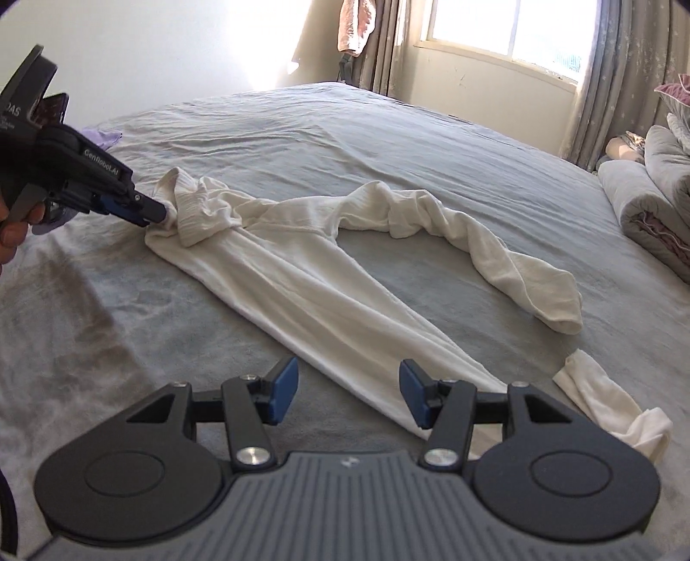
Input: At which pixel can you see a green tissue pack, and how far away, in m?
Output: not in view
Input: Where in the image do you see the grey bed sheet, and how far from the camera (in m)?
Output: (388, 143), 0.632 meters
